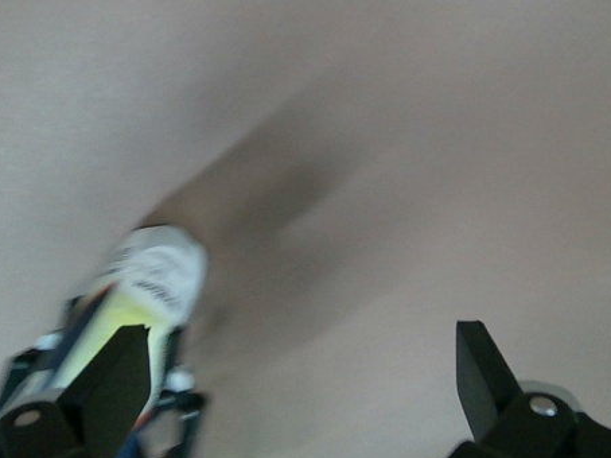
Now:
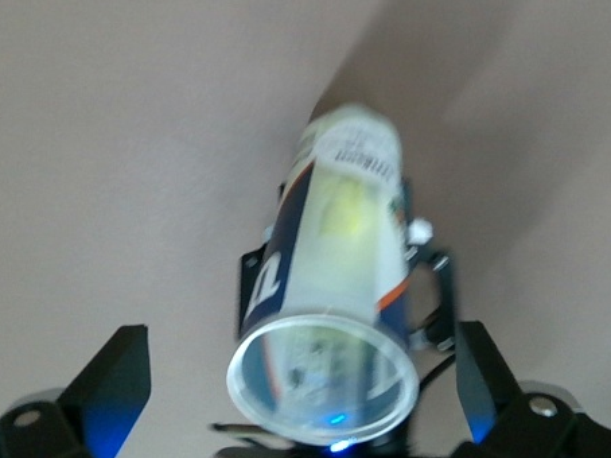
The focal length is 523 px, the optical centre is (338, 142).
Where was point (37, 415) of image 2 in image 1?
on the gripper
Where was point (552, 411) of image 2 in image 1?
on the gripper
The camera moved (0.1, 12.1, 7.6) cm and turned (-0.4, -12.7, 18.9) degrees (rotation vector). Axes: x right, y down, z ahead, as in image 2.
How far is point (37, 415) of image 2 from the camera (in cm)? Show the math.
Same point in image 1: it moves with the camera, so can't triangulate
Estimated depth: about 10.3 cm
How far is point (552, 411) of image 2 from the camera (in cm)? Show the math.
Same point in image 1: it moves with the camera, so can't triangulate
Estimated depth: about 10.1 cm
